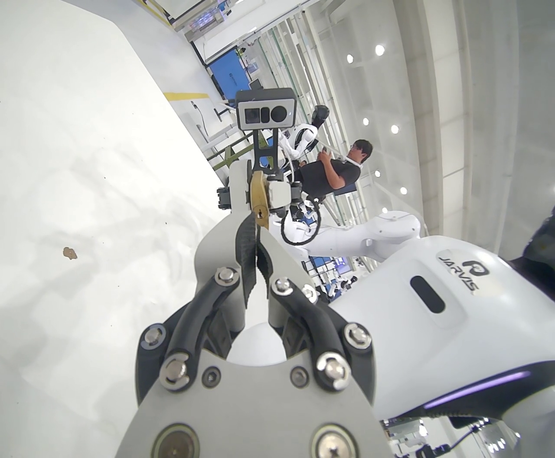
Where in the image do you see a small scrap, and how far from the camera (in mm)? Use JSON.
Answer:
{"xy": [70, 252], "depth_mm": 199}

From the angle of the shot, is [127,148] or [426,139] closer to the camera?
[127,148]

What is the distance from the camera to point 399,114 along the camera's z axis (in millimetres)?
4008

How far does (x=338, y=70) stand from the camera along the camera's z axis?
474.9 cm

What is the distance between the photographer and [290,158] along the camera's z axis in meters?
2.484

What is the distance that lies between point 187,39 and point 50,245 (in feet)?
20.830

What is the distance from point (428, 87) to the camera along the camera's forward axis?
3.221m

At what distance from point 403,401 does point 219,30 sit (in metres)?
6.509

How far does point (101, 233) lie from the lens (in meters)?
0.241

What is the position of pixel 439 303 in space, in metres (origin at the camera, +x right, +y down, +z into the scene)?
(0.263, 0.107, 0.293)

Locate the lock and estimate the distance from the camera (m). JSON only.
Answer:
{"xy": [259, 197], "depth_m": 0.176}

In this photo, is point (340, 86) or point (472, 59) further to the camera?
point (340, 86)

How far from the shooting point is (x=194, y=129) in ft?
9.334

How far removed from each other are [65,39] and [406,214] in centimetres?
79.0

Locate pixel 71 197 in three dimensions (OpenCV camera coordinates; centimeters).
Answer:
(-21.5, -3.7, 22.2)

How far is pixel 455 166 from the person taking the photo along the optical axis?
3.593m

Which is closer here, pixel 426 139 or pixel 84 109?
pixel 84 109

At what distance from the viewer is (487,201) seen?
3284 mm

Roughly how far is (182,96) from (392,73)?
12.571 feet
